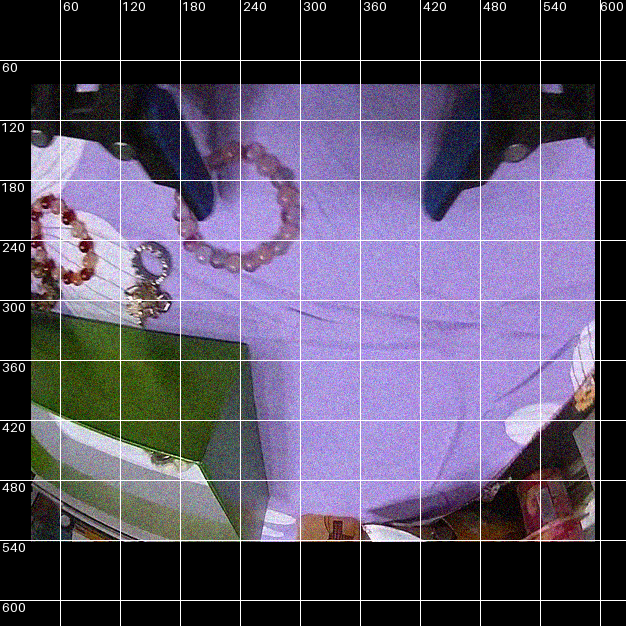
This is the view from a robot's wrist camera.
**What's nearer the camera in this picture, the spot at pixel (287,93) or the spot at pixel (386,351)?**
the spot at pixel (287,93)

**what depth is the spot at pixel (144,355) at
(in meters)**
0.155 meters

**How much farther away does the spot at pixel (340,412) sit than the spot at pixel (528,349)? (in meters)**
0.042 meters

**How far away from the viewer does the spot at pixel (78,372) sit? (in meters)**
0.139 meters

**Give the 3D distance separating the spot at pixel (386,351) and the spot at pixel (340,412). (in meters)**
0.054 meters

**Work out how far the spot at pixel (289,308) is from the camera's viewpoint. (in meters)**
0.153 meters

